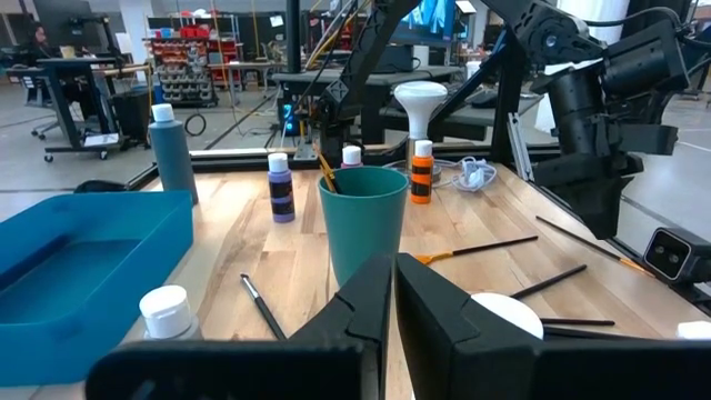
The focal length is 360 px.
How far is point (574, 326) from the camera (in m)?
0.337
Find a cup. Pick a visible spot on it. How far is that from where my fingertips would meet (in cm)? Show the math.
Where the fingertips would meet: at (392, 266), depth ≈ 11.0 cm
Cup: at (363, 211), depth ≈ 33.7 cm
Ahead = object depth − fingertip depth = 33.7 − 11.0 = 22.7 cm
Right of the fingertips ≈ -0.5 cm
Down from the fingertips ≈ -1.1 cm
Total distance = √(ahead² + right² + down²) = √(22.7² + (-0.5)² + (-1.1)²) = 22.7 cm
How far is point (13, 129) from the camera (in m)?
4.167
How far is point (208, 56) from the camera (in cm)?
413.8
